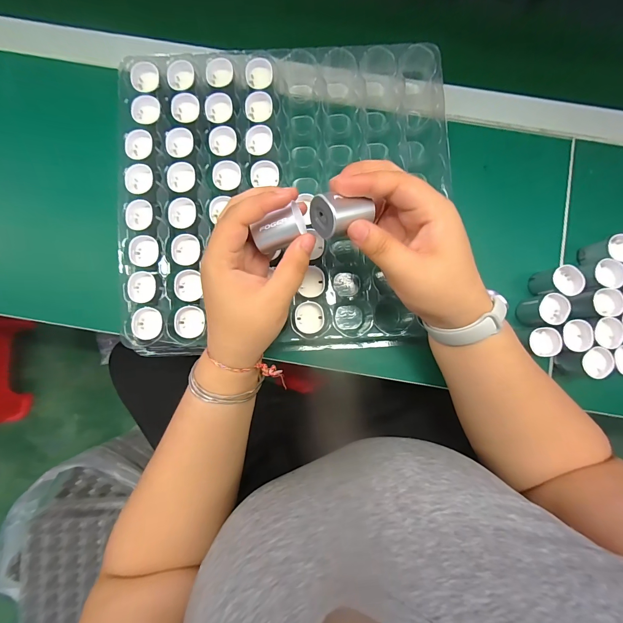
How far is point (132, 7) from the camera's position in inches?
38.95

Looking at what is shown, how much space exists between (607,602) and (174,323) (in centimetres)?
33.0

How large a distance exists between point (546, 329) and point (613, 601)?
22.4cm

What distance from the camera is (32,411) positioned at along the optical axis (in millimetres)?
1024

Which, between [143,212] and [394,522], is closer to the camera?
[394,522]

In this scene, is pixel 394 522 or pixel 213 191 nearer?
pixel 394 522

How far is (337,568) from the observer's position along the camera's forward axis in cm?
18.0

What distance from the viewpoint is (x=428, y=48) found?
0.313 m

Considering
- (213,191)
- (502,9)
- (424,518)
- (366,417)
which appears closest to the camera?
(424,518)

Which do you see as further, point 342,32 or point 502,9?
point 342,32

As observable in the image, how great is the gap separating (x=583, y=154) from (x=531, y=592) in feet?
1.381

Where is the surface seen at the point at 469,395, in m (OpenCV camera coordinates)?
(0.145, 0.077, 0.285)

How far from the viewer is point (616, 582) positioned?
5.77 inches

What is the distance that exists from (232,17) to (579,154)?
143.6 cm

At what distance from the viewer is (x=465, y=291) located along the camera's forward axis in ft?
0.704

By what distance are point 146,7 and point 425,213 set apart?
138.5cm

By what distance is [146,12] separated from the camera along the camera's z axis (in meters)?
1.023

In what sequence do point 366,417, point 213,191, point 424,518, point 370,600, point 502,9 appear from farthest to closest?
point 502,9
point 366,417
point 213,191
point 424,518
point 370,600

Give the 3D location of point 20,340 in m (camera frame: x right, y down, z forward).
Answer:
(-0.908, 0.091, 0.971)

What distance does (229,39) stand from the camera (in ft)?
4.063

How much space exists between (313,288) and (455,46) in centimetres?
135.5

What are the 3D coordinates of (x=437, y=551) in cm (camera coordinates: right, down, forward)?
(7.1, 13.5, 17.5)

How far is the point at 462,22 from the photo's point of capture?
1.061 m
